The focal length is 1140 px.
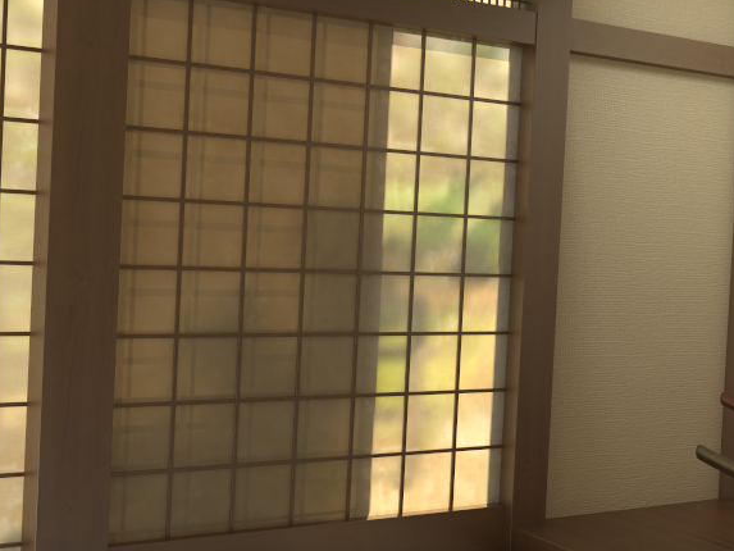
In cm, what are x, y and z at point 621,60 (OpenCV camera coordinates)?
(117, -98, 517)

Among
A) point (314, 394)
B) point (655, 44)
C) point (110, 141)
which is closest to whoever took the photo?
point (110, 141)

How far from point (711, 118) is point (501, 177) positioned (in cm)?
130

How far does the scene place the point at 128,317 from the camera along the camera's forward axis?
411 cm

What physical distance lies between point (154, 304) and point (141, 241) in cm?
23

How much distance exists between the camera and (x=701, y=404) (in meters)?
5.59

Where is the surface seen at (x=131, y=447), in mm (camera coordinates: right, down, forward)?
(-855, 625, 4144)

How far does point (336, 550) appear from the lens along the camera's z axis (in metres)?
4.56

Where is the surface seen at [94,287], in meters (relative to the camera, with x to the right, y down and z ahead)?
(-0.94, 0.04, 3.94)

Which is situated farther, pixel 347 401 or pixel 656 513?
pixel 656 513

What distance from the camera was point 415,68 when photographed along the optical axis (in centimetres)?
466

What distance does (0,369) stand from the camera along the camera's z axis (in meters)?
4.00

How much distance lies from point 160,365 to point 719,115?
3.04 metres

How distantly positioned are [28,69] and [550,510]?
9.61 feet

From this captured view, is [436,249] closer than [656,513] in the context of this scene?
Yes

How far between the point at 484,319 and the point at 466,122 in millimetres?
852

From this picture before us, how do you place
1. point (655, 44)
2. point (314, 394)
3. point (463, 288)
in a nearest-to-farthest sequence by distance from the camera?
point (314, 394) → point (463, 288) → point (655, 44)

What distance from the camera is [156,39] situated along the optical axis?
4.09m

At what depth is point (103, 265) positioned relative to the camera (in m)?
3.95

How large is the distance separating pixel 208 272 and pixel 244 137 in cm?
52

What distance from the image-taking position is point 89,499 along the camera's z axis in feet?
13.1

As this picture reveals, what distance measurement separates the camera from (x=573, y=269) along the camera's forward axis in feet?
16.8

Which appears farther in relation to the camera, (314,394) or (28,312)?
(314,394)
